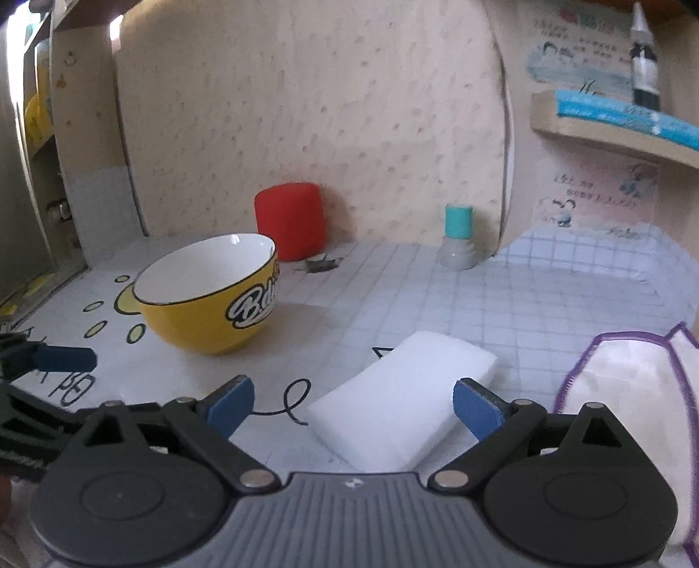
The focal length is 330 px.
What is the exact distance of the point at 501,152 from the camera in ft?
0.92

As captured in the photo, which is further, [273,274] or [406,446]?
[273,274]

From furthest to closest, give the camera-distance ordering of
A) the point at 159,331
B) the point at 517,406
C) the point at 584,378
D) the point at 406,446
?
the point at 159,331
the point at 584,378
the point at 406,446
the point at 517,406

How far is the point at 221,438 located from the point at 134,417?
0.095ft

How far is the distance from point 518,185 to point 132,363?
1.240 feet

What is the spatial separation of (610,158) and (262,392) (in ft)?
1.16

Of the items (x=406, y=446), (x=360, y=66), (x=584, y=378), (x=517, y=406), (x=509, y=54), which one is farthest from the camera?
(x=360, y=66)

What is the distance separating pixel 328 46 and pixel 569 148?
26.3 centimetres

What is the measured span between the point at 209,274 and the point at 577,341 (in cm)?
29.5

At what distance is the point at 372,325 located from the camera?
0.787 ft

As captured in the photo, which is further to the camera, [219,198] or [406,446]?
[219,198]

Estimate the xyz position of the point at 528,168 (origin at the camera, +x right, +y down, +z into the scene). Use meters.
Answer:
(0.168, -0.111, 0.262)

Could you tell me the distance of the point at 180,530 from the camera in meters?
0.03

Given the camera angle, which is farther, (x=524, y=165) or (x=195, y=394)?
(x=524, y=165)

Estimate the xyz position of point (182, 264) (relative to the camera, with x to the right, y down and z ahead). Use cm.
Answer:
(-14.0, -1.8, 24.9)

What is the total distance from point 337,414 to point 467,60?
12.43 inches

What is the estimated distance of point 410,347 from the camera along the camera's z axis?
0.18m

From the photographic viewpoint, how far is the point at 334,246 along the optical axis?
0.39 m

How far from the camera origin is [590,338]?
19.1 centimetres

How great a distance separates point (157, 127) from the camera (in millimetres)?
414

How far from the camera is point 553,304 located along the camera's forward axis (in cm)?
23.7

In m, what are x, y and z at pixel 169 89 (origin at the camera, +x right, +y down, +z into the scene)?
(-0.267, -0.295, 0.371)

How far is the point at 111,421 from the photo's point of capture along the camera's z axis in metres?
0.06
